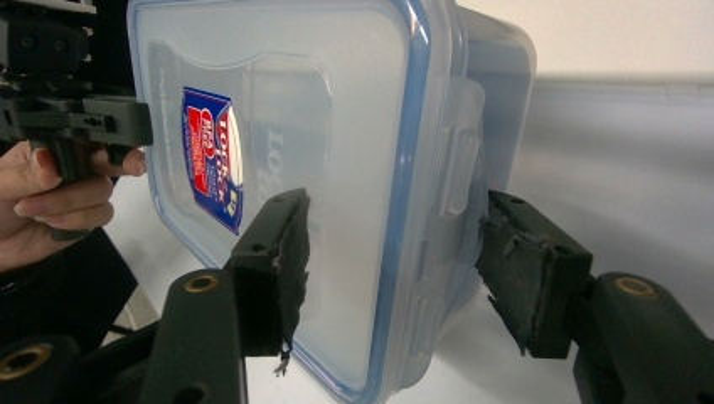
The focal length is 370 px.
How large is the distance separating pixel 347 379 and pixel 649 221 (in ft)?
0.436

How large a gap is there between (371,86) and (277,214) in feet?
0.116

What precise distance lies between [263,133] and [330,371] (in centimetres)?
7.5

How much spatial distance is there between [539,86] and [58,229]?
0.342m

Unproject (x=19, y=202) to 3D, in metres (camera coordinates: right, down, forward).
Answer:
(-0.228, 0.001, 0.246)

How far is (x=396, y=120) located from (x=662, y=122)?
14.6 centimetres

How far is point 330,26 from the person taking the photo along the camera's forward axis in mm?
84

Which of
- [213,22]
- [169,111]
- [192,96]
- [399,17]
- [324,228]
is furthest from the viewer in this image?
[169,111]

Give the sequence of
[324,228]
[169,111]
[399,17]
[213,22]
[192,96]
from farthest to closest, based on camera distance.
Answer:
[169,111]
[192,96]
[213,22]
[324,228]
[399,17]

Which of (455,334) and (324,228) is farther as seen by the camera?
(455,334)

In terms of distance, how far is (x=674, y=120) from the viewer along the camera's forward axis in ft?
0.495

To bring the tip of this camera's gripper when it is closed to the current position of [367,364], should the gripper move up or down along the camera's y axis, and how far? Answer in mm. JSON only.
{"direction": "down", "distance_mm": 33}

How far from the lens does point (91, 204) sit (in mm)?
276

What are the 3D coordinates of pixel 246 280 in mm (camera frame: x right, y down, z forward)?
(-21, 15, 69)

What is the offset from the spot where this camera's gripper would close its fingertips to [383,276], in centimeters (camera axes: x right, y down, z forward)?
(-0.3, 1.0, -3.1)

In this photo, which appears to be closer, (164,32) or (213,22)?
(213,22)

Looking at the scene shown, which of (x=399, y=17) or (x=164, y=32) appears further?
(x=164, y=32)

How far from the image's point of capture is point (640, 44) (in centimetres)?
16.1

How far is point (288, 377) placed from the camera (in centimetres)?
21.5

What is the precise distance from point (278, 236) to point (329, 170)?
0.024 metres

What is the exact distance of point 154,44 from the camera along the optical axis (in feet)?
0.628

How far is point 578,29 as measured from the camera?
0.182m

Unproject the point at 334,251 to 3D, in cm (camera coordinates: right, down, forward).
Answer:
(-0.6, 1.3, 9.3)

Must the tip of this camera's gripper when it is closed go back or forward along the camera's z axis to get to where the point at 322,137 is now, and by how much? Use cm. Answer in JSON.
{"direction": "back", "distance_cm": 2.0}

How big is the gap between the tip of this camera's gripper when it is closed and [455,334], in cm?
8.8

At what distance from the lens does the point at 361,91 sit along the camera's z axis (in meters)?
0.081

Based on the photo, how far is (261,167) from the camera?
0.126 m
